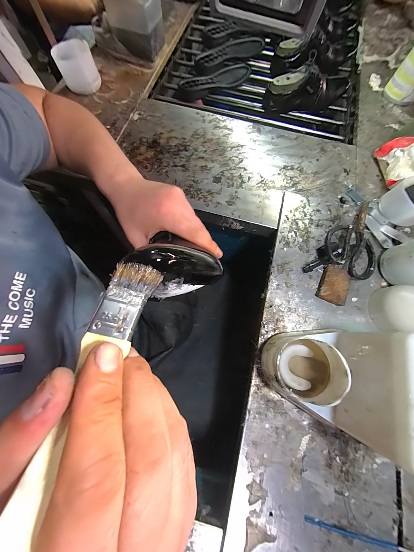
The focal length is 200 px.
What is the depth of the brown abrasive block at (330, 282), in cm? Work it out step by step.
Opposite edges: (341, 266), (328, 302)
Real span ≈ 7.3 cm
Apparent span = √((341 − 328)² + (302 − 266)²) = 38 px
Depth = focal length × real span ÷ apparent span = 200 × 7.3 ÷ 38 = 38.4 cm
